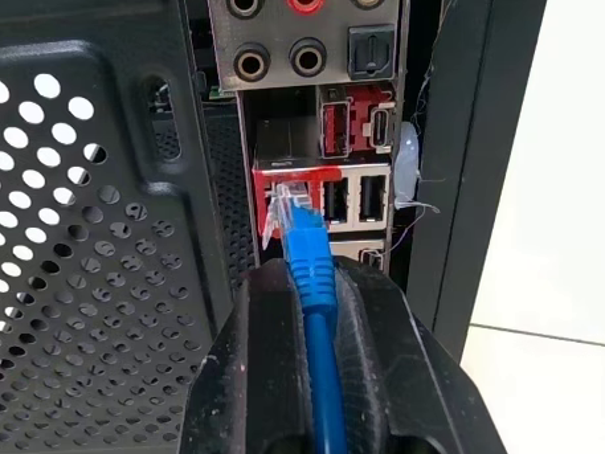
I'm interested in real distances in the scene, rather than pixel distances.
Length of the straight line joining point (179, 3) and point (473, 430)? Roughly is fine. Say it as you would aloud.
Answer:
Eight centimetres.
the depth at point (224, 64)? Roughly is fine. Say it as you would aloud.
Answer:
Ten centimetres.
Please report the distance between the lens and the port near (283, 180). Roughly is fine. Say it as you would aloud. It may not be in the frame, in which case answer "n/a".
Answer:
Twelve centimetres.
